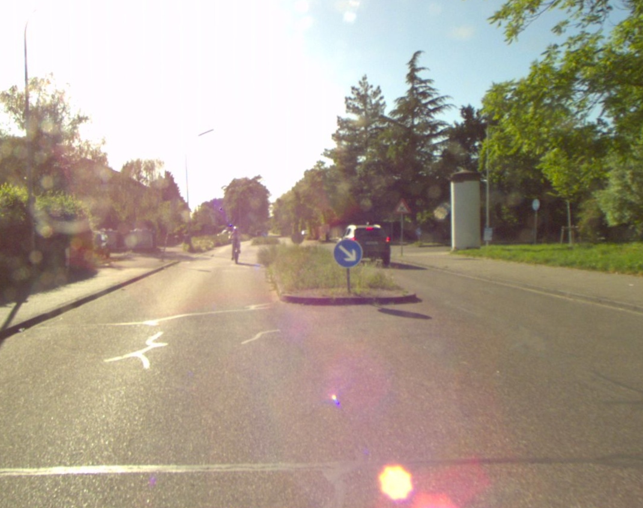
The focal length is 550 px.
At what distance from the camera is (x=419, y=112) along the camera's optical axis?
2570 inches

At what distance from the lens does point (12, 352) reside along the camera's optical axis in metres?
7.39

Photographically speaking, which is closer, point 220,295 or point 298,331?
point 298,331

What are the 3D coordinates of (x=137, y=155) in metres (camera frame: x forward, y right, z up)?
(43.56, -15.62, 8.22)

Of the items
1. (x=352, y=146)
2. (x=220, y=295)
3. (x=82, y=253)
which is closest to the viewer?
(x=220, y=295)

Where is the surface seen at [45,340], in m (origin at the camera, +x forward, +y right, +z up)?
(8.38, -4.56, -1.41)

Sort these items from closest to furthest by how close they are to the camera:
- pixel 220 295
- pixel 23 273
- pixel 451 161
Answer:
pixel 220 295, pixel 23 273, pixel 451 161

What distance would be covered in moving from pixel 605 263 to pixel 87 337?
15540 mm

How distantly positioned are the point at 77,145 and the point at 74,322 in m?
34.7

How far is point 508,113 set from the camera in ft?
52.0

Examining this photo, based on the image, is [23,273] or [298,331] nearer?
[298,331]

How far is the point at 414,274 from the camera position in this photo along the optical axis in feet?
67.6

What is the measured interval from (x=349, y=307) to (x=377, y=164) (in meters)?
43.8

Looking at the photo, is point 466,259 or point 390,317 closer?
point 390,317

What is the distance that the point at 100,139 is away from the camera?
41867mm

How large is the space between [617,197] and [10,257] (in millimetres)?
19168

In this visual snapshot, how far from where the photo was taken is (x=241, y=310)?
437 inches

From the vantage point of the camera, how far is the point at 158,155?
139 ft

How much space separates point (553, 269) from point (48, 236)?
1665 centimetres

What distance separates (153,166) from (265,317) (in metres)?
33.9

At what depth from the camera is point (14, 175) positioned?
36.1 meters

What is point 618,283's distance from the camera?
15.3 metres

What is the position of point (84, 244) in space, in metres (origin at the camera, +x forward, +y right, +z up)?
(20.15, -9.38, 0.37)
